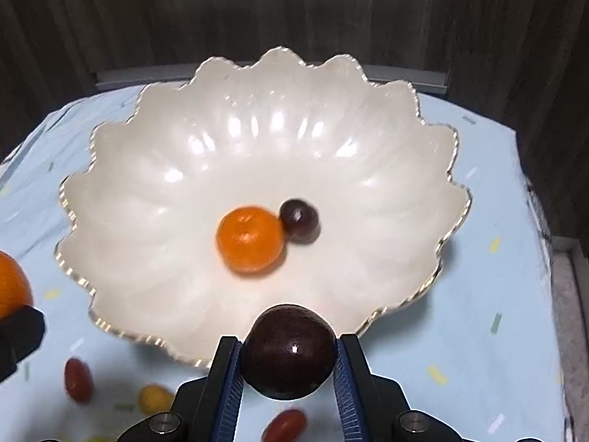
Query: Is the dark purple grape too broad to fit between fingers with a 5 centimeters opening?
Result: no
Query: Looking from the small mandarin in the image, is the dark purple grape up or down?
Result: down
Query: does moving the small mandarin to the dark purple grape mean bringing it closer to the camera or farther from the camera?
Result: closer
